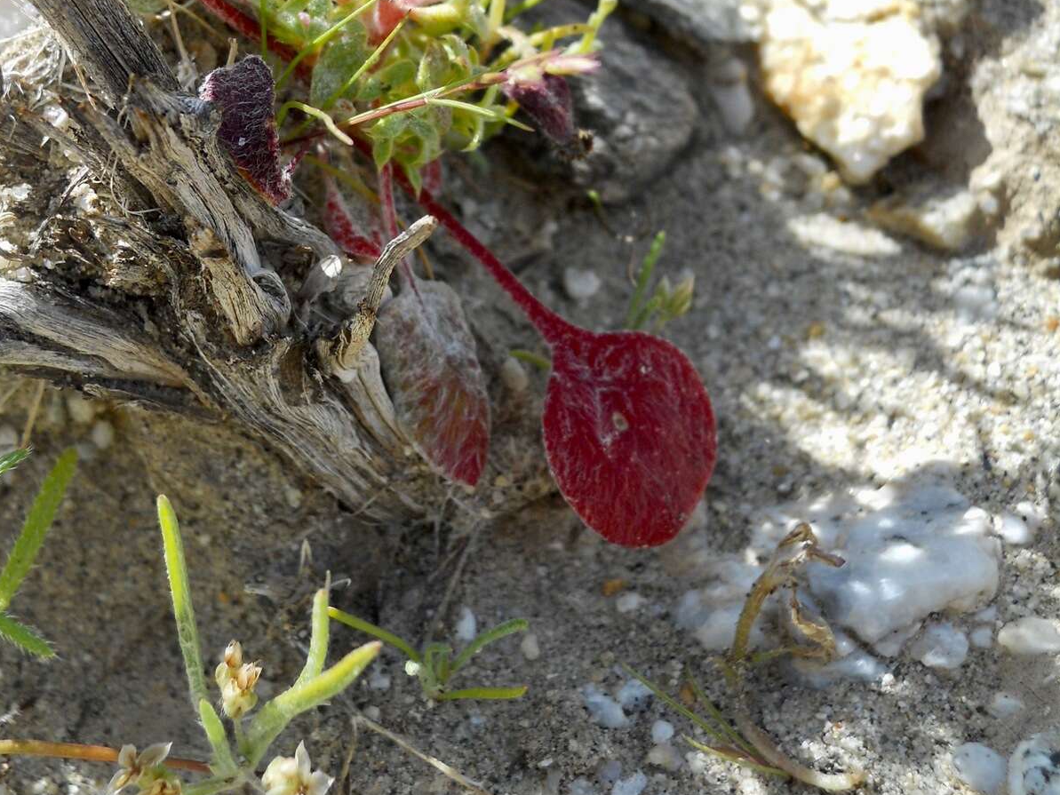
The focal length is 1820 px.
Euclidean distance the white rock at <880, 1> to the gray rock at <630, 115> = 4 cm
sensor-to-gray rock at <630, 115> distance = 27 cm
